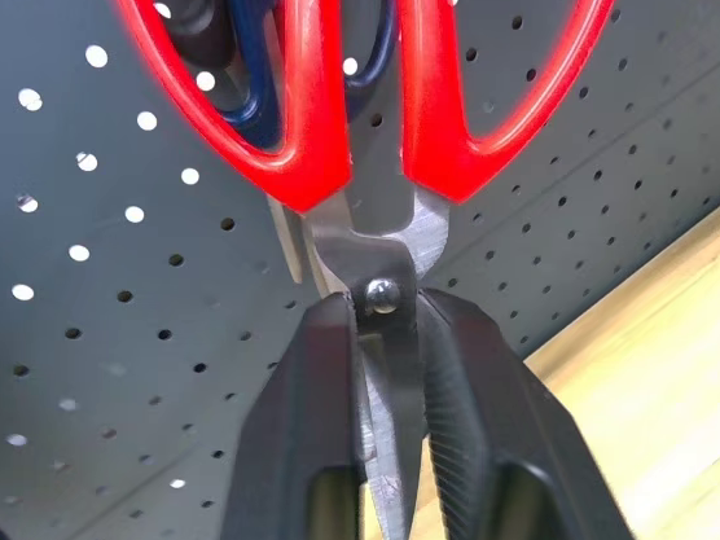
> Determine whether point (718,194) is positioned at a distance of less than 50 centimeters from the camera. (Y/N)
Y
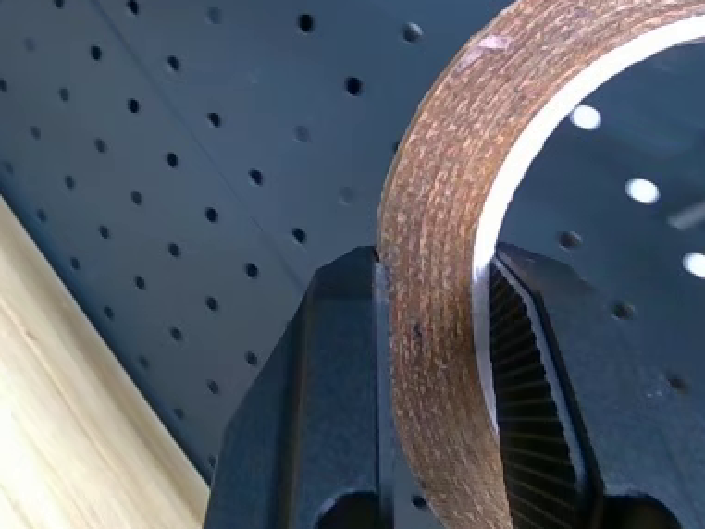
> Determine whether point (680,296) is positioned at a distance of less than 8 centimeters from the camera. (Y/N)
N
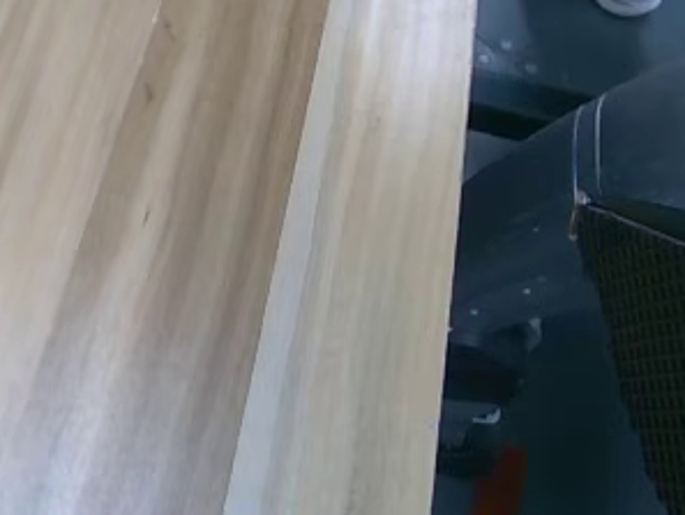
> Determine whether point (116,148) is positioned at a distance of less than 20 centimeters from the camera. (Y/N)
N
